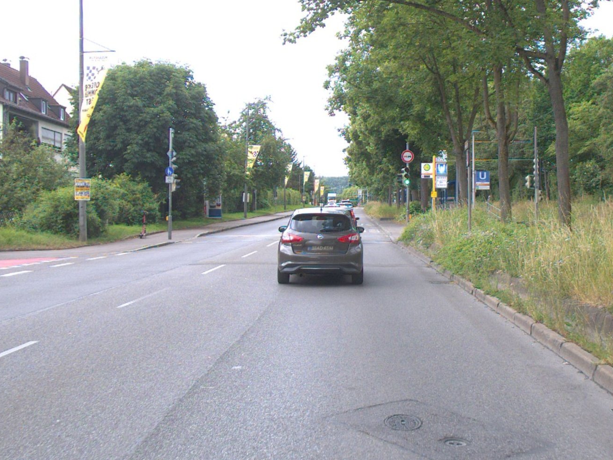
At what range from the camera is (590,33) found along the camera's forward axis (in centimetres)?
2170

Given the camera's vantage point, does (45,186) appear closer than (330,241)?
No

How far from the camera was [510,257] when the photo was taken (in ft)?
43.6

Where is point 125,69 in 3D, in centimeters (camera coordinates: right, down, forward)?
(-1153, -979, 4923)

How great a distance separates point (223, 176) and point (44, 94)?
743 inches

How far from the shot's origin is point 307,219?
49.5 feet

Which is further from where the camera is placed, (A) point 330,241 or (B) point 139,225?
(B) point 139,225

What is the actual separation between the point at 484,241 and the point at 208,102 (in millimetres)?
37774

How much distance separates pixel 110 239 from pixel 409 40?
17.8m

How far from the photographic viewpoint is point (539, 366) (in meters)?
7.27

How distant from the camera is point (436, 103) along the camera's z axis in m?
31.3

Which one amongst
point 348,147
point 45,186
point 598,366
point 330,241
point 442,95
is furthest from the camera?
point 348,147

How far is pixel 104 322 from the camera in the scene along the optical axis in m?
10.7

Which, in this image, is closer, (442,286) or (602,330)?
(602,330)

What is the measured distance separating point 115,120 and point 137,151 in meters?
2.77

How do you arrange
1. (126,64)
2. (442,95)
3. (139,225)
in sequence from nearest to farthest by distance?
(442,95) < (139,225) < (126,64)

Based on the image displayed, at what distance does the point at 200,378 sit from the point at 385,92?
80.5 ft

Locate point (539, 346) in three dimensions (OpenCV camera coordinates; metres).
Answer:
(2.64, 1.26, 8.42)

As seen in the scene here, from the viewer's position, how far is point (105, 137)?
4635 cm

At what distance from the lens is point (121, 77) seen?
46.8 metres

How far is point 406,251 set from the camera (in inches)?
1037

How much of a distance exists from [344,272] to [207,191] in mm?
44485

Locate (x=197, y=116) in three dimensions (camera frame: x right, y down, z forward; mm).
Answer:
(-6931, -6876, 48537)
